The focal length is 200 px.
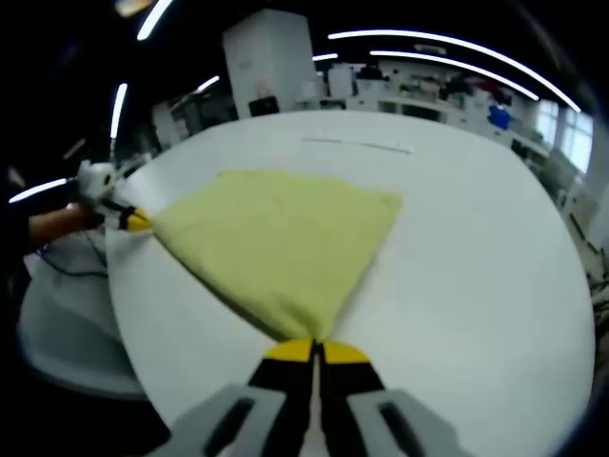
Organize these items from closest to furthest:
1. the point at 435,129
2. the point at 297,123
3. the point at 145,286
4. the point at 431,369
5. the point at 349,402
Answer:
the point at 349,402, the point at 431,369, the point at 145,286, the point at 435,129, the point at 297,123

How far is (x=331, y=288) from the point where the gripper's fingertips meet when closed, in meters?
0.029

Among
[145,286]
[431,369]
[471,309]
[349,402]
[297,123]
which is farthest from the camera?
[297,123]

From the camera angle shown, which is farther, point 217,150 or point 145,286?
point 217,150

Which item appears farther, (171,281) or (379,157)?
(379,157)

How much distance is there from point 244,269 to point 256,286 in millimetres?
25

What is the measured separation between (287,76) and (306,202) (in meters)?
3.118

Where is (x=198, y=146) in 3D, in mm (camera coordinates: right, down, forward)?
(-606, -534, 832)

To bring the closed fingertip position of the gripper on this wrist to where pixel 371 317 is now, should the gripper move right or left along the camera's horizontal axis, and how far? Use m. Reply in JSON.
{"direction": "right", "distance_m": 0.034}

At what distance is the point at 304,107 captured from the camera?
2.471 metres

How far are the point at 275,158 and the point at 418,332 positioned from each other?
42.8 cm

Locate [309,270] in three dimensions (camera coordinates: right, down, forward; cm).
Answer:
(-0.2, 1.9, 15.8)

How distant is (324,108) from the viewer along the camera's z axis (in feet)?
8.645

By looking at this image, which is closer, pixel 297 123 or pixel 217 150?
pixel 217 150

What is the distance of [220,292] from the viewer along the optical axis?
174mm

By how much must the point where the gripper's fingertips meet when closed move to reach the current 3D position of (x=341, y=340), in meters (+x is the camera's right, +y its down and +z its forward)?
(0.009, 0.011, 0.003)

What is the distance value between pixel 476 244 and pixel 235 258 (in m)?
0.264

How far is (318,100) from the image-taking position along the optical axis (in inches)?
83.63

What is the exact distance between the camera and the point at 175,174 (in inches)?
20.54

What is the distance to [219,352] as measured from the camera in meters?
0.132

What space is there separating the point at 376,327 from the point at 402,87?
18.187ft

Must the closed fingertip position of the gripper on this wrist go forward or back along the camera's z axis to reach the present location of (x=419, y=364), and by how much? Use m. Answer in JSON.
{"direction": "back", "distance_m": 0.020}

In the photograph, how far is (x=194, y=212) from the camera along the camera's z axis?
0.919 feet

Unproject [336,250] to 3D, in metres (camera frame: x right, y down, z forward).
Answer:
(0.020, 0.004, 0.171)

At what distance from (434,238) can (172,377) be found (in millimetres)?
291

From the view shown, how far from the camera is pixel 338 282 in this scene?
147 millimetres

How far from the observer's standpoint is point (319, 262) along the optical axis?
164 mm
